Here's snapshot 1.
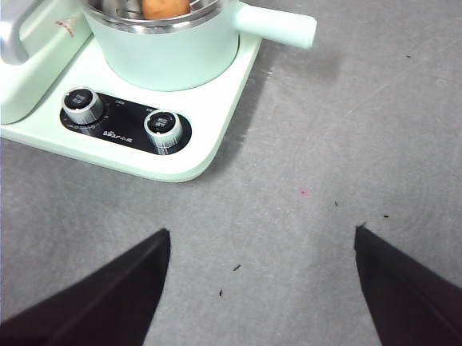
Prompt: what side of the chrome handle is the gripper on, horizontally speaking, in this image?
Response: Right

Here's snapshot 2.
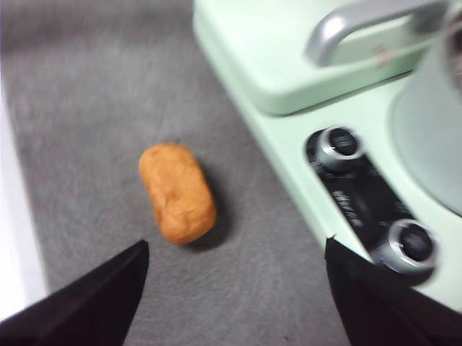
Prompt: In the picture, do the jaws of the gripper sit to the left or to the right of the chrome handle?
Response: Left

